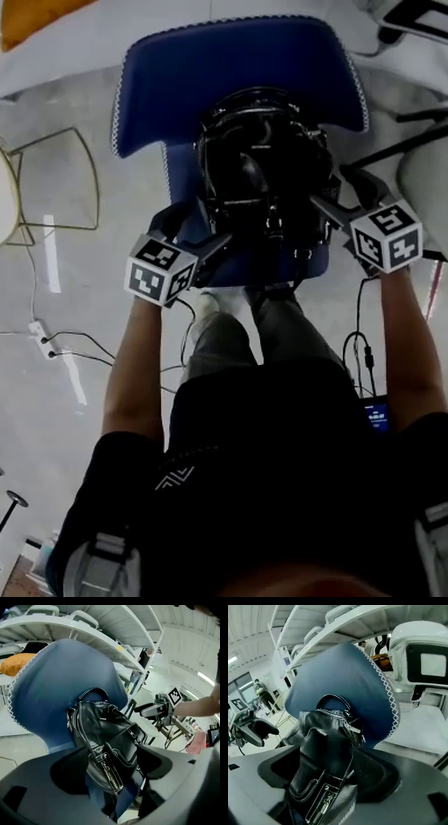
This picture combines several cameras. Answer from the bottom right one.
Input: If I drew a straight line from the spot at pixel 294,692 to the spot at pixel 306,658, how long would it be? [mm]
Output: 675mm
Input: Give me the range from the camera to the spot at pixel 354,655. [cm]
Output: 16.7cm
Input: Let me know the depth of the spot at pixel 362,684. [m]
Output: 0.172m
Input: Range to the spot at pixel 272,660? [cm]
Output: 266.6cm
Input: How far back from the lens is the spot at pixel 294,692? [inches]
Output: 12.7in
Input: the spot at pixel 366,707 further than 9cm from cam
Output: yes
